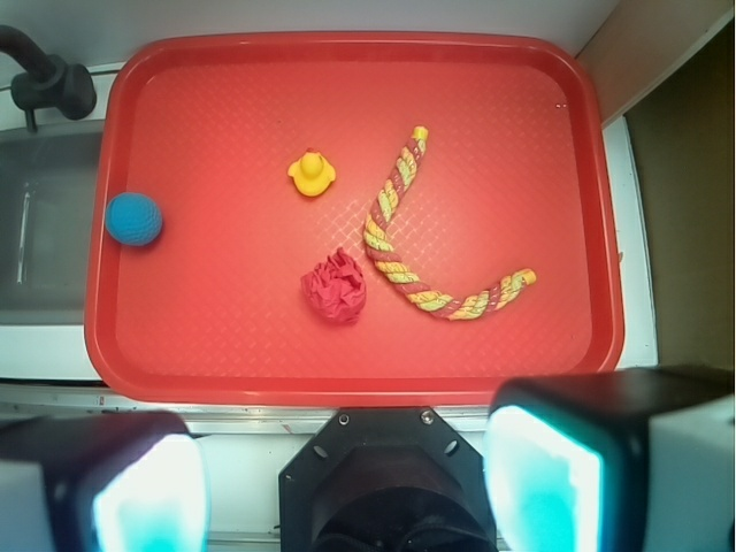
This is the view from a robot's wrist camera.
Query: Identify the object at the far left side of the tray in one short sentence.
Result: It is a blue textured ball.
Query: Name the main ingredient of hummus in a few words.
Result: Cooked chickpeas
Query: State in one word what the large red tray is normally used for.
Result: Carrying
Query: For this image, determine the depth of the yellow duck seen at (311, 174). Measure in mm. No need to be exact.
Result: roughly 284 mm
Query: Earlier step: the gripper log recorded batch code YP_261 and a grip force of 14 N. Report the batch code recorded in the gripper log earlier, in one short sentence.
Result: The batch code recorded was YP_261.
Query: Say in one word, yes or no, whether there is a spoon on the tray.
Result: No
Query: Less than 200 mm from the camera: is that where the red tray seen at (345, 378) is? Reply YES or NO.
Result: NO
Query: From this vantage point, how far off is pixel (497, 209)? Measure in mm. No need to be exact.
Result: roughly 294 mm
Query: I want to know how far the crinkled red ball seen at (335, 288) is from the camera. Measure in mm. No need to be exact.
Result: roughly 258 mm
